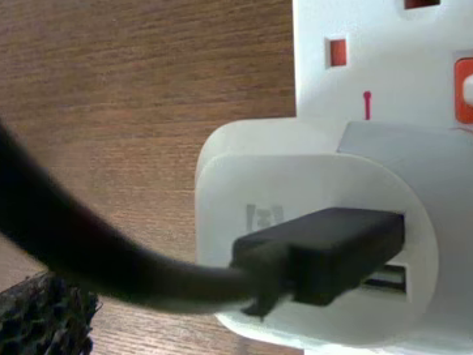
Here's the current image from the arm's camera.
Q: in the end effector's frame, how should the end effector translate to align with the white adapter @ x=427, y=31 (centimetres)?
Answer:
right: 3.2 and up: 5.0
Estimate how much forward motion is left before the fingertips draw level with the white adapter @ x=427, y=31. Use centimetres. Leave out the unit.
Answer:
3.2
